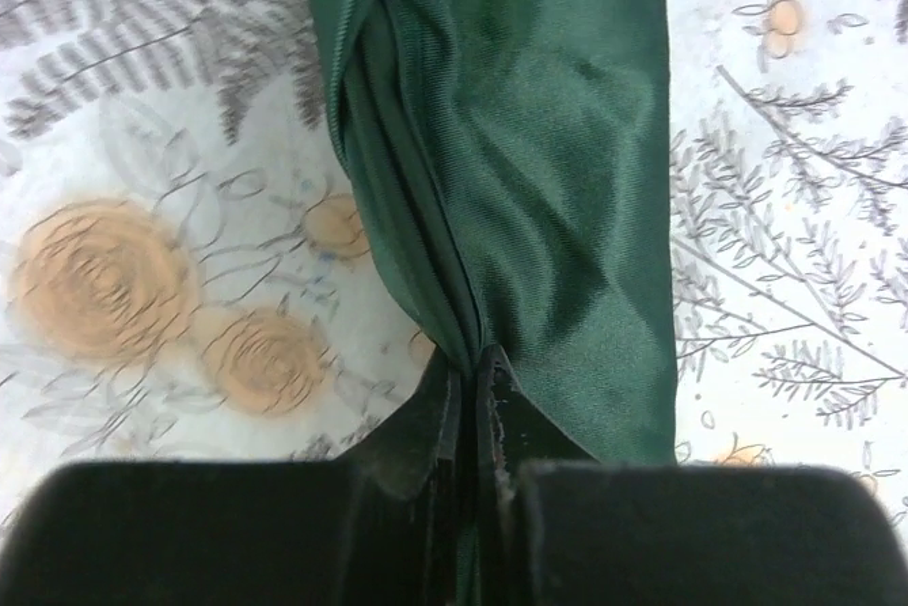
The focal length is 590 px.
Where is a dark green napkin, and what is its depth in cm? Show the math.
Position in the image: (531, 158)
Edges: (360, 211), (668, 203)
Size in the image = √((668 - 360)² + (211 - 203)²) = 308 px
Real size ≈ 8.3 cm
Depth = focal length × real size / size in the image = 590 × 8.3 / 308 = 15.9 cm
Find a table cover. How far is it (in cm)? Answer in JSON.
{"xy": [97, 280], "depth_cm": 13.8}
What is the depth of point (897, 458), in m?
0.19
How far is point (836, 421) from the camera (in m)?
0.18
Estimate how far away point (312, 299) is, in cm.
14.8
